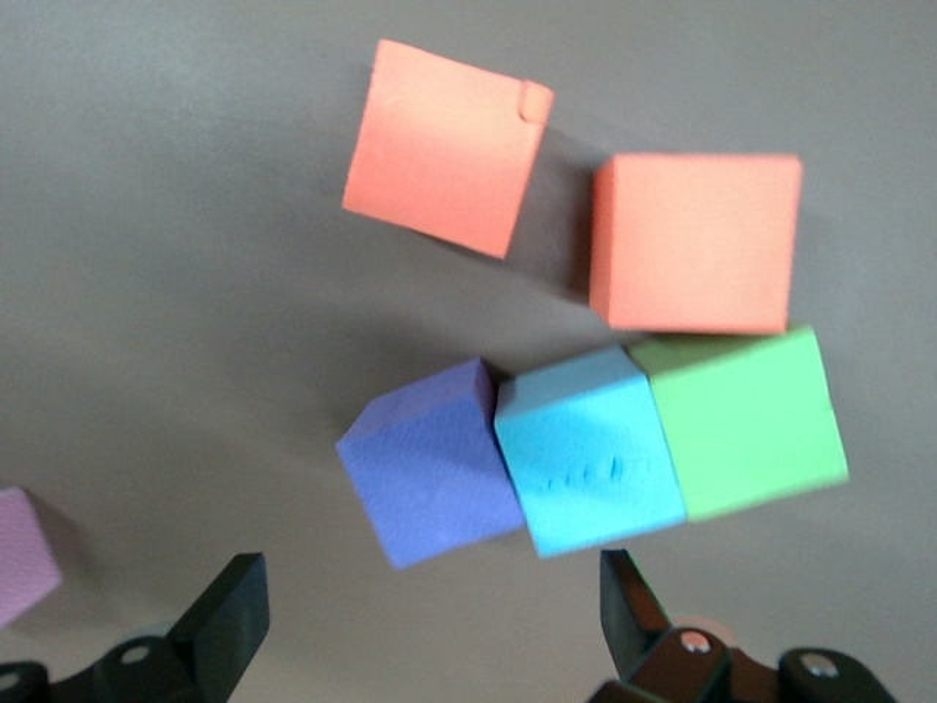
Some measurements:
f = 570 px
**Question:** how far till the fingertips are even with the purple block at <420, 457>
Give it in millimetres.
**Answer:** Around 59 mm forward.

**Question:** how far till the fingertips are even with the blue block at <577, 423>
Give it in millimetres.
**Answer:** Around 48 mm forward.

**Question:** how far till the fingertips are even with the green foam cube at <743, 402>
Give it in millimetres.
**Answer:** Around 40 mm forward.

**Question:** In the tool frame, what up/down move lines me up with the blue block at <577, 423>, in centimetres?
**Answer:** It's 2.8 cm up.

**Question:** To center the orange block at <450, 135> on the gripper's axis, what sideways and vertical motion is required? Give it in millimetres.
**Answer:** Go 4 mm right and 130 mm up.

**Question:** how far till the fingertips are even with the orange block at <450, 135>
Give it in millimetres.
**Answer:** Around 46 mm forward.

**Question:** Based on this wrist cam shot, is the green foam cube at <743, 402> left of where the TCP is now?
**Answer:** no

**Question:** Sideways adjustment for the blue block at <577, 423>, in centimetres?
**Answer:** Should be 5.0 cm right.

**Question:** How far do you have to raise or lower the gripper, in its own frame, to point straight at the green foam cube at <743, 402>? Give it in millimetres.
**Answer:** It's 38 mm up in the gripper's frame.

